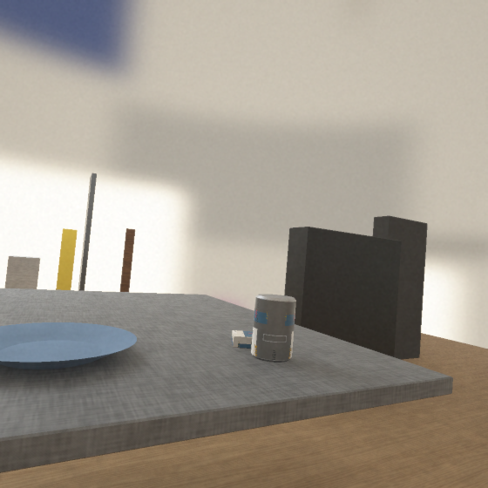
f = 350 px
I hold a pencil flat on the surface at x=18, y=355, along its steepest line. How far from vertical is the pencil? approx. 90°
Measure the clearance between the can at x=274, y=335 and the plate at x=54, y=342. approx. 199mm
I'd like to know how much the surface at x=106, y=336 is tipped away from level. approx. 24°
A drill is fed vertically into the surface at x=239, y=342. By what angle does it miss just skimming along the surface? approx. 0°
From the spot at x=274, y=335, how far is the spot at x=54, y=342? approx. 373mm
